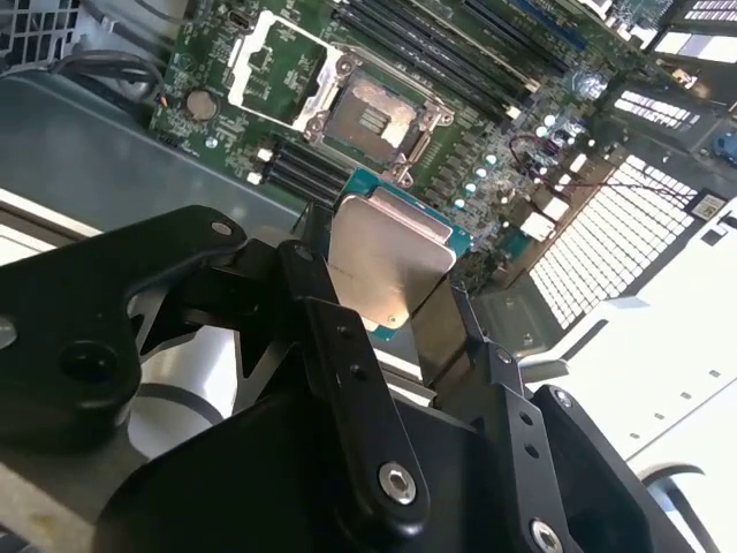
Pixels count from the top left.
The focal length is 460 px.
point (709, 380) minus point (187, 105) depth (inches):
7.5
foreground pick, point (200, 251) vs point (203, 189):
point (200, 251)
point (248, 70) observed depth (inches):
11.5
point (362, 383) camera depth (inches):
3.0
point (203, 189) to point (187, 105) straight line (inches):
2.4
